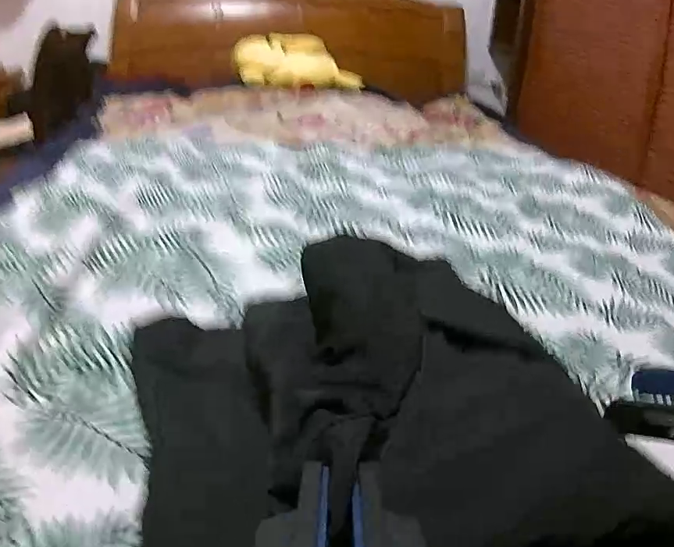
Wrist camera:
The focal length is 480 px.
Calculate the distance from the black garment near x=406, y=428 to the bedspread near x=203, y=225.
47.5 cm

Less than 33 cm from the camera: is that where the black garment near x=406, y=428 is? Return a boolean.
true

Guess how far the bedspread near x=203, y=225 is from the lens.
59.4 cm

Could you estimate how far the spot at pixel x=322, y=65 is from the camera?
167.9 cm

